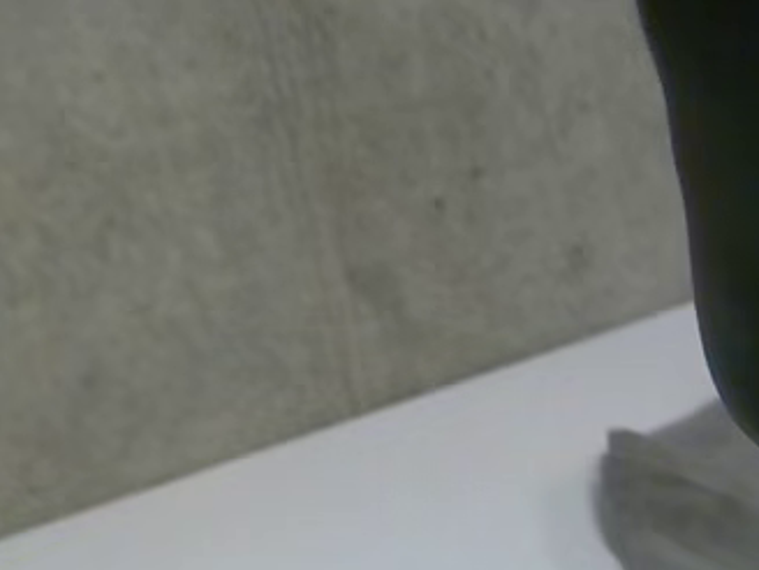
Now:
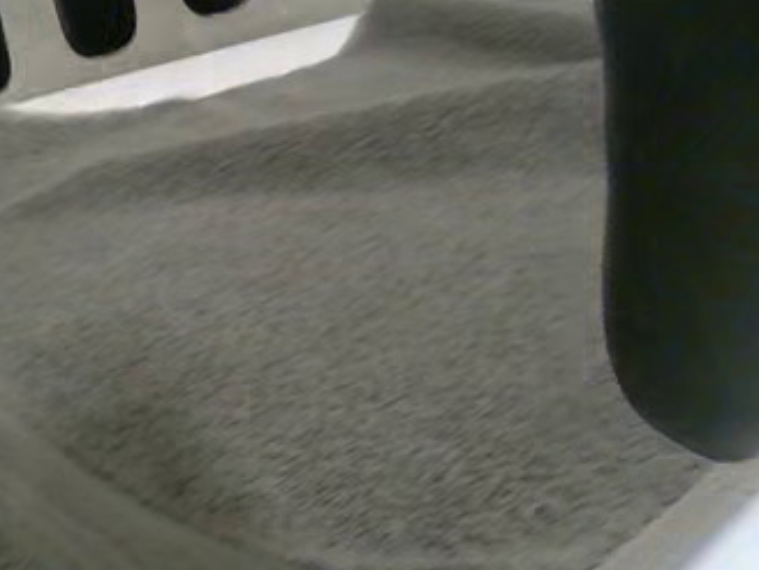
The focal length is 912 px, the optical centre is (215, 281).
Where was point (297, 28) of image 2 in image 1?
[529, 357]
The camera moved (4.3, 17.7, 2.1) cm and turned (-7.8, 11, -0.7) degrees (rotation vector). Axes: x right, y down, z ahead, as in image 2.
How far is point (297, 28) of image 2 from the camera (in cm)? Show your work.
Match in image 1: (529, 357)
Lens distortion: small
Corrected for the turn = (529, 357) rotated by (7.8, -11, 0.7) degrees = (342, 234)
Shift in y = 234 - 28 = 206 px
Pixels from centre = 234 - 281 = -47 px
Depth = (focal length * move down - pixels from centre * move ahead) / shift = (912 * 17.7 - (-47) * 2.1) / 206 = (16142.4 - (-98.7)) / 206 = 16241.1 / 206 = 78.8 cm
